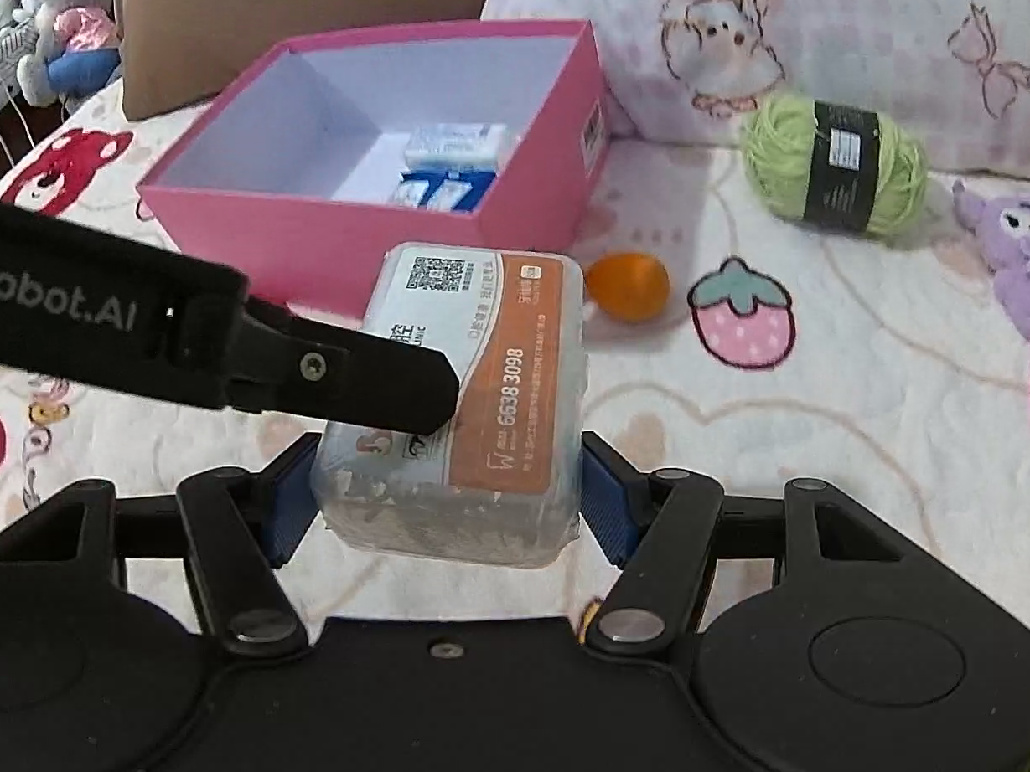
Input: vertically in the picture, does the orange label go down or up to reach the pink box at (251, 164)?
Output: up
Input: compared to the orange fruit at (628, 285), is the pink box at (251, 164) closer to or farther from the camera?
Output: farther
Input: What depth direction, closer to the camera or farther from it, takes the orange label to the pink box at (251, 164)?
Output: farther
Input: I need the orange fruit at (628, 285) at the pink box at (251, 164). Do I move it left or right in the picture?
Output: left
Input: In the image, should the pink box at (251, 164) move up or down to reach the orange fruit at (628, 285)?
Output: down
